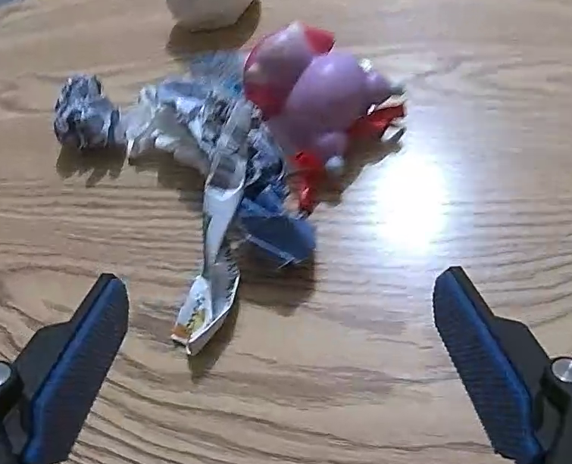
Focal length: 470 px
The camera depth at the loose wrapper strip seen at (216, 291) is 20.3 centimetres.
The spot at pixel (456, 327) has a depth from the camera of 10.5 centimetres.
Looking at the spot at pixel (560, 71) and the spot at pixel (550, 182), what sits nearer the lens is the spot at pixel (550, 182).
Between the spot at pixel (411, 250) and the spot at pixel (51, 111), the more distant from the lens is the spot at pixel (51, 111).
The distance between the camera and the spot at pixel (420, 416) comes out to 17.3 centimetres.
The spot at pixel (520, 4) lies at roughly 29.5 centimetres from the camera.
